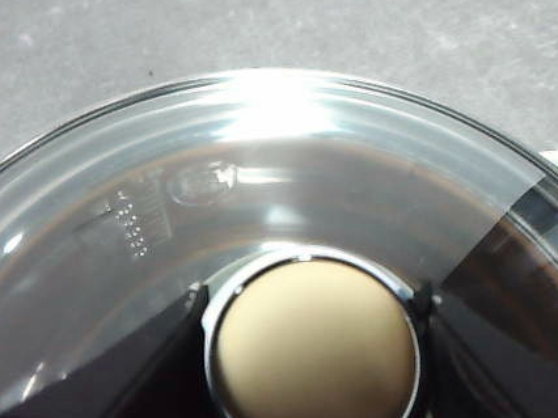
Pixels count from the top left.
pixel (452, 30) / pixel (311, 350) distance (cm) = 38.4
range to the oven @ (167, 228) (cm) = not in frame
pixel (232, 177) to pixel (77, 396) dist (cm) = 13.7
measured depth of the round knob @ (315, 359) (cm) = 11.0
